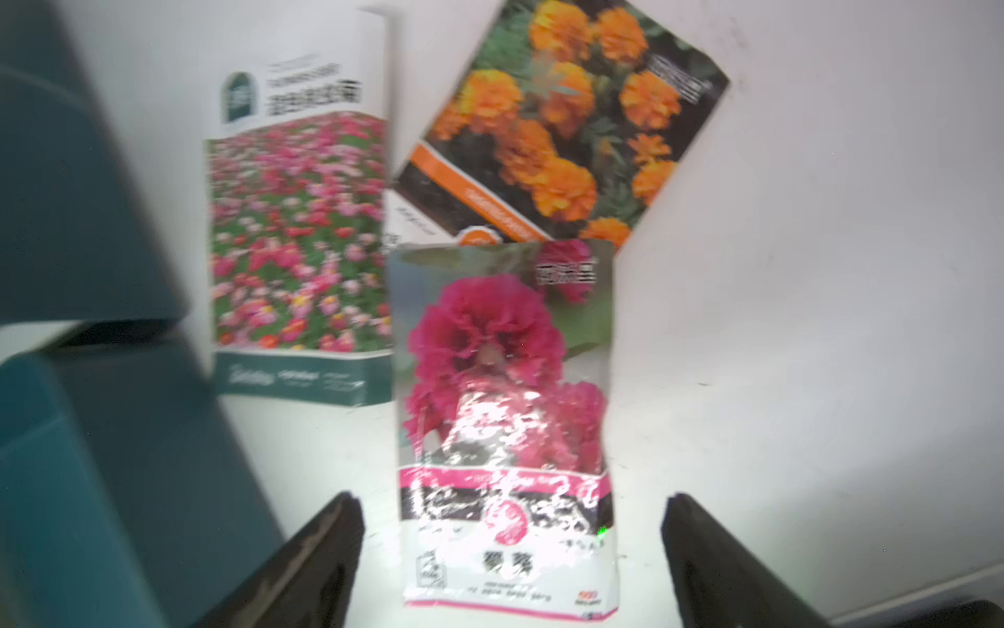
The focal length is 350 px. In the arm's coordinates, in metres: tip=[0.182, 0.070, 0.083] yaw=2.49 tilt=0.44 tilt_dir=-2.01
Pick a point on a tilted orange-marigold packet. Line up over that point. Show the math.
Tilted orange-marigold packet: pixel (565, 126)
Spot straight below the gripper: (519, 418)
Offset right in the image ≈ 0.020 m
Offset up in the image ≈ 0.130 m
Image right, in the arm's axes = (cos(yaw), sin(yaw)) = (cos(2.49), sin(2.49)) = (-0.795, 0.606)
Image up, in the arm's axes = (-sin(yaw), cos(yaw)) = (-0.606, -0.795)
Move = offset right * image right + offset up * image up = 0.020 * (-0.795, 0.606) + 0.130 * (-0.606, -0.795) = (-0.095, -0.091) m
New position = tip + move = (0.182, 0.070) + (-0.095, -0.091) = (0.087, -0.021) m
Distance to move = sqrt((-0.095)^2 + (-0.091)^2) = 0.132 m
Lined up before moving (within 0.02 m)? 0.132 >= 0.02, so no
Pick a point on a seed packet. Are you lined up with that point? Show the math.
Seed packet: pixel (505, 408)
Spot straight below the gripper: (519, 418)
Offset right in the image ≈ -0.007 m
Offset up in the image ≈ 0.004 m
Image right, in the arm's axes = (cos(yaw), sin(yaw)) = (cos(2.49), sin(2.49)) = (-0.795, 0.606)
Image up, in the arm's axes = (-sin(yaw), cos(yaw)) = (-0.606, -0.795)
Move = offset right * image right + offset up * image up = -0.007 * (-0.795, 0.606) + 0.004 * (-0.606, -0.795) = (0.003, -0.007) m
New position = tip + move = (0.182, 0.070) + (0.003, -0.007) = (0.185, 0.063) m
Distance to move = sqrt(0.003^2 + (-0.007)^2) = 0.008 m
Lined up (within 0.02 m)? 0.008 < 0.02, so yes
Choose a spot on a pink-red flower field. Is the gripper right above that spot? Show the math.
Pink-red flower field: pixel (299, 235)
Spot straight below the gripper: (519, 418)
Offset right in the image ≈ -0.109 m
Offset up in the image ≈ 0.083 m
Image right, in the arm's axes = (cos(yaw), sin(yaw)) = (cos(2.49), sin(2.49)) = (-0.795, 0.606)
Image up, in the arm's axes = (-sin(yaw), cos(yaw)) = (-0.606, -0.795)
Move = offset right * image right + offset up * image up = -0.109 * (-0.795, 0.606) + 0.083 * (-0.606, -0.795) = (0.036, -0.132) m
New position = tip + move = (0.182, 0.070) + (0.036, -0.132) = (0.218, -0.062) m
Distance to move = sqrt(0.036^2 + (-0.132)^2) = 0.137 m
Lined up (within 0.02 m)? 0.137 >= 0.02, so no
